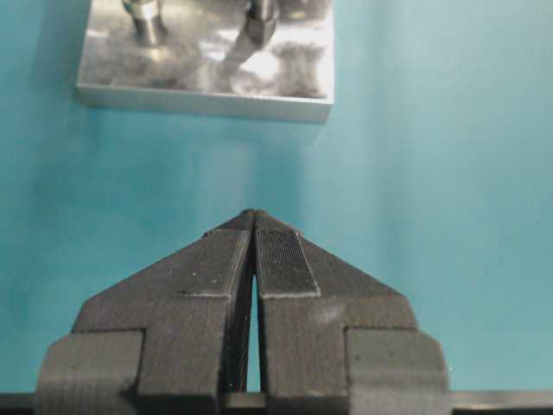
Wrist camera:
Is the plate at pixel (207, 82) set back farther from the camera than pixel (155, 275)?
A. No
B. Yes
B
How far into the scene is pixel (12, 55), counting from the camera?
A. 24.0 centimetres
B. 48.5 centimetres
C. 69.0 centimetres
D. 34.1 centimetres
D
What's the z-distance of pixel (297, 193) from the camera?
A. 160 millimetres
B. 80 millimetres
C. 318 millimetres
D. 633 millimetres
C
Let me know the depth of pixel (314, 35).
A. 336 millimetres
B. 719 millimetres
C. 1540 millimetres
A
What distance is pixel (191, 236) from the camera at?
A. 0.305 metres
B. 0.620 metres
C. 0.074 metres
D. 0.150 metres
A
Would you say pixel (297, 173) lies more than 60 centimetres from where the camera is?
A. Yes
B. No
B
